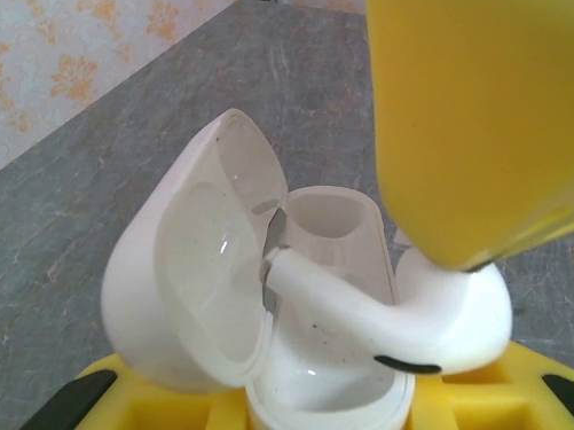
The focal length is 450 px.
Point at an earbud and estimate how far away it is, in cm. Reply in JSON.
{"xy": [447, 326], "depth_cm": 5.7}
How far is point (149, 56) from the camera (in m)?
0.57
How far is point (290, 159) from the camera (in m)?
0.41
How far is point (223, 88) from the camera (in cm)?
50.9
